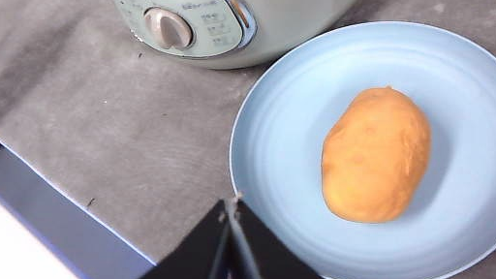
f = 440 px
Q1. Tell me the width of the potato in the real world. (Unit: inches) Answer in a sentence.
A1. A gripper closing on the potato needs an opening of about 2.4 inches.

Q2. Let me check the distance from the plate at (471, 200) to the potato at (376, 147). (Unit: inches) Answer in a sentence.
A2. The vector from the plate at (471, 200) to the potato at (376, 147) has a length of 3.1 inches.

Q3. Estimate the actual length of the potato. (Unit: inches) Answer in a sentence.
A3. The maximum extent of the potato is roughly 3.4 inches.

